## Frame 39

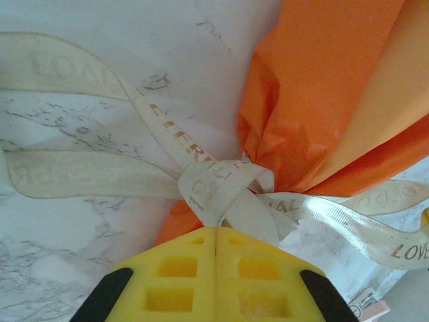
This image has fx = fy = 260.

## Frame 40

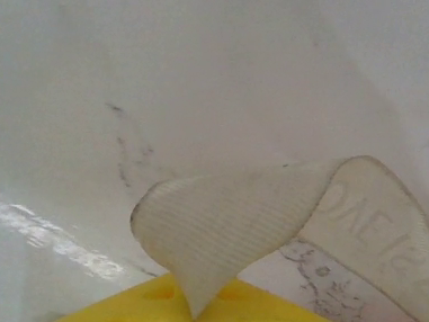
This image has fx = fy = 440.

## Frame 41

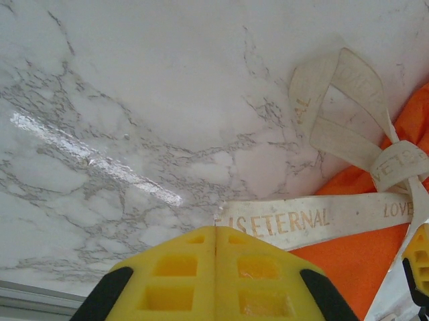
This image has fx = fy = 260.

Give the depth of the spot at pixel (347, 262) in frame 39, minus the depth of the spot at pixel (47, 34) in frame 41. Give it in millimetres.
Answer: 248
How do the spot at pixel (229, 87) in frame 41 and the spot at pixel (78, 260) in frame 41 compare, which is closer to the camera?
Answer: spot at pixel (229, 87) in frame 41
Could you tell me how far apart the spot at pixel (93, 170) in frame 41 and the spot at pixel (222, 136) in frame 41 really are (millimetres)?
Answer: 87
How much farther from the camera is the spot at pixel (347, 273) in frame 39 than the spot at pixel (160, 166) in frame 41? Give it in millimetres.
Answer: 214
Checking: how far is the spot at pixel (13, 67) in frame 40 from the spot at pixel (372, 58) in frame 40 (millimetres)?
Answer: 80
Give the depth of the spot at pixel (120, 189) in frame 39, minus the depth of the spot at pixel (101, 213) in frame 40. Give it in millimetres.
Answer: 55
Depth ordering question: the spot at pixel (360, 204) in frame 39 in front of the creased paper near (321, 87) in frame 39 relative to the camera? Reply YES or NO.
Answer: NO.
